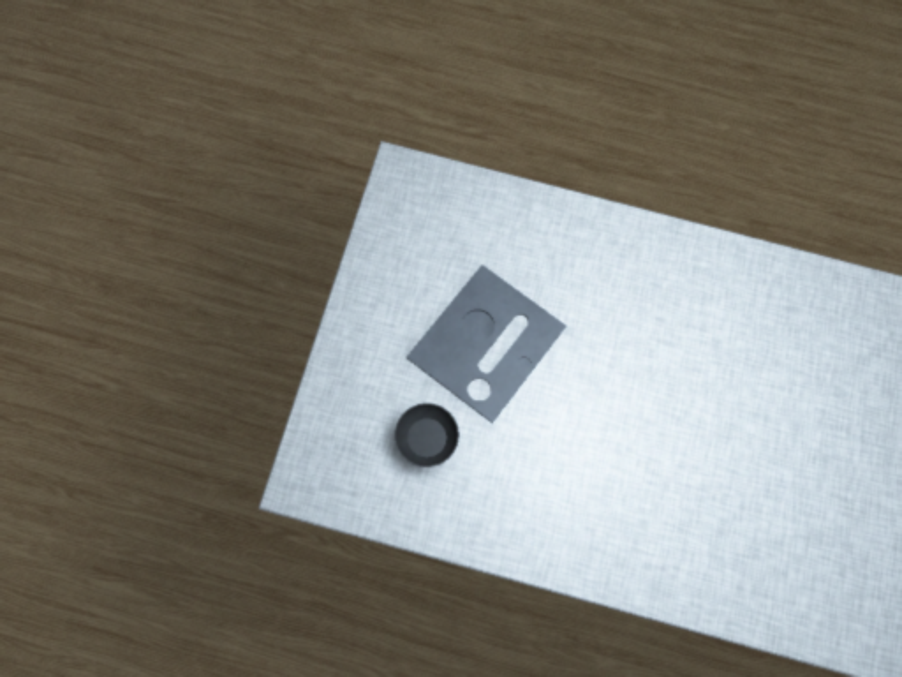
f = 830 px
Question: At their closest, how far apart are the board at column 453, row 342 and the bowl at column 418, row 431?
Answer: Roughly 30 mm.

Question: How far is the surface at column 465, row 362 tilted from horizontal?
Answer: Roughly 0 degrees.

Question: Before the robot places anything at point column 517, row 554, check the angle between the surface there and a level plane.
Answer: Roughly 0 degrees.

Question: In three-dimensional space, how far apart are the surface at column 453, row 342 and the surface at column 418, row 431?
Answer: Roughly 129 mm.

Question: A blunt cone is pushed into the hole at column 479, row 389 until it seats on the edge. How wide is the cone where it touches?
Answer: Roughly 32 mm.

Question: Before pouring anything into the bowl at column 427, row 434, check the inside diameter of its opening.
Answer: Roughly 82 mm.

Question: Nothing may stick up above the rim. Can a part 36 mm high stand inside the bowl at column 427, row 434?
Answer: No.

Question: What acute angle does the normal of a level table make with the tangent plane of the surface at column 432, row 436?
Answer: Roughly 90 degrees.

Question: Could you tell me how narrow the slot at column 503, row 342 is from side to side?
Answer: Roughly 21 mm.

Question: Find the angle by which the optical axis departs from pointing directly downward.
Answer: Roughly 17 degrees.

